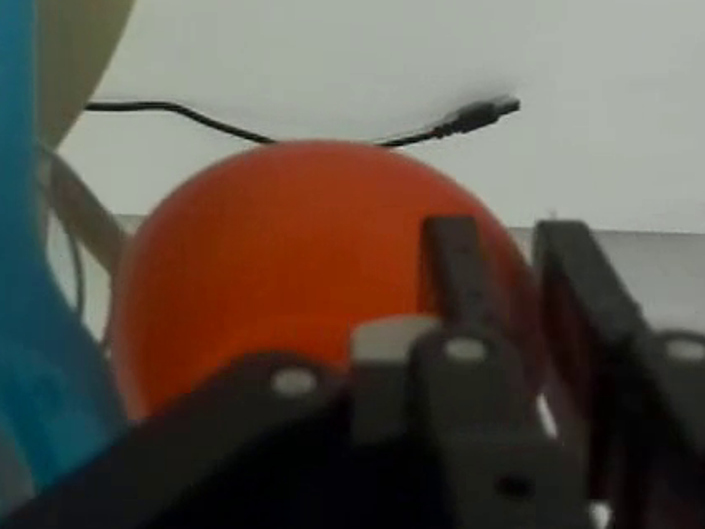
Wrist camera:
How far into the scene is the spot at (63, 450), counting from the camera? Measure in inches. 6.3
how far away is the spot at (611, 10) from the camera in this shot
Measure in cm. 55.2
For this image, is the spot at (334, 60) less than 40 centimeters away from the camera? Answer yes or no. No
